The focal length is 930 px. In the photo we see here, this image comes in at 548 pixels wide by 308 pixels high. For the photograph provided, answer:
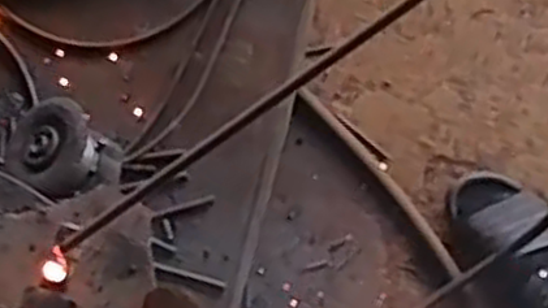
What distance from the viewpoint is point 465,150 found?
49.46 inches

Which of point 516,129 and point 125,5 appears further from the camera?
point 516,129

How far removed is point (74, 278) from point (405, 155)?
2.937ft

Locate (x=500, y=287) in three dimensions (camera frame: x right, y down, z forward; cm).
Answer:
(28.7, 16.9, 121.1)

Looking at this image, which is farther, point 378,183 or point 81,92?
point 378,183

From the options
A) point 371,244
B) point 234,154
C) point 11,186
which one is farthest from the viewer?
point 371,244

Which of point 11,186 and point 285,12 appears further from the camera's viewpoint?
point 285,12

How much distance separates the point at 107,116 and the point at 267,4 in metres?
0.158

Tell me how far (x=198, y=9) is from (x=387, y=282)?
1.962ft

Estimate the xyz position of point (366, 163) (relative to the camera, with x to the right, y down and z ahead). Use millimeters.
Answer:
(123, 12, 1257)

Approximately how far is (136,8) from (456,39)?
2.103 ft

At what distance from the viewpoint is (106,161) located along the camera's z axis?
2.227ft

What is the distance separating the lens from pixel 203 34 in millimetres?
754

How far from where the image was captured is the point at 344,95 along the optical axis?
1272 millimetres

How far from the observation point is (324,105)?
1.269 meters

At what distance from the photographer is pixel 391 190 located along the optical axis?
1.253 m

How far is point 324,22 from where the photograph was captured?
1.298 m

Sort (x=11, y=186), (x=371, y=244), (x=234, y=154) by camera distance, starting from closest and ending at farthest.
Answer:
(x=11, y=186) < (x=234, y=154) < (x=371, y=244)

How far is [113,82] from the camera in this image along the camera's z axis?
2.461 ft

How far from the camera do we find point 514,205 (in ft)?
4.004

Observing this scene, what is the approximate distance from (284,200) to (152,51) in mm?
523

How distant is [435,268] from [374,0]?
37.3 centimetres

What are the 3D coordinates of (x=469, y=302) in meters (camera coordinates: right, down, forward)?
(0.247, 0.188, 1.210)
